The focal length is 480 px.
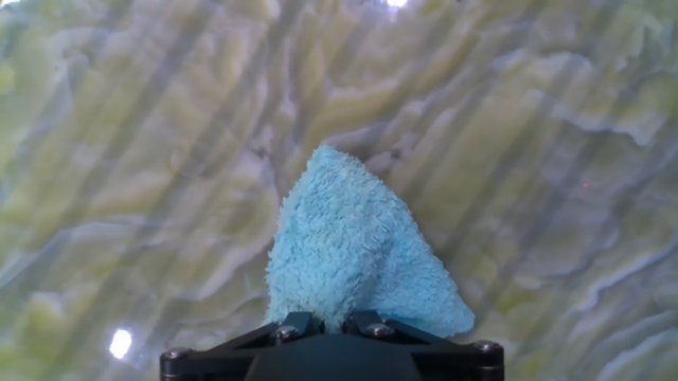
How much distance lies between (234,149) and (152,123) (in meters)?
0.048

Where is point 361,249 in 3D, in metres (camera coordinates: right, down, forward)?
(0.007, 0.024, 0.181)

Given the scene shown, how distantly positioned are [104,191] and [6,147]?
0.057 metres

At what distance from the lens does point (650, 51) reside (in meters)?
0.297

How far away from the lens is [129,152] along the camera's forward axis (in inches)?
10.75

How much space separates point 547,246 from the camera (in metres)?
0.303

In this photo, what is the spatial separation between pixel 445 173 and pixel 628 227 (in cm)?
12.5

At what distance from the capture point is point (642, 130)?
0.988ft

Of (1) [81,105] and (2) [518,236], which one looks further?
(2) [518,236]

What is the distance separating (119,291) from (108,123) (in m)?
0.097

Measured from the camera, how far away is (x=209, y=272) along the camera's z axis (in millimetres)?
284

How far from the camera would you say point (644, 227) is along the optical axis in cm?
30.7

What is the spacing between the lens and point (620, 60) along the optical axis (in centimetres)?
29.6

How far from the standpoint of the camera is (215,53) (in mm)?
272

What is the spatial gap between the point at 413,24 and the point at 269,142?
10.9 centimetres

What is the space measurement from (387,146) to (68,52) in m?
0.186

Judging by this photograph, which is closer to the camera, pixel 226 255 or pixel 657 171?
pixel 226 255

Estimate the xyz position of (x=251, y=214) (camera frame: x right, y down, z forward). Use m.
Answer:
(-0.054, 0.017, 0.283)

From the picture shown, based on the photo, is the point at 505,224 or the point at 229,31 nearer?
the point at 229,31

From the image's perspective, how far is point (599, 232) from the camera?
30.5 cm

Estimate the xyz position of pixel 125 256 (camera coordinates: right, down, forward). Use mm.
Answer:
(-126, 41, 279)
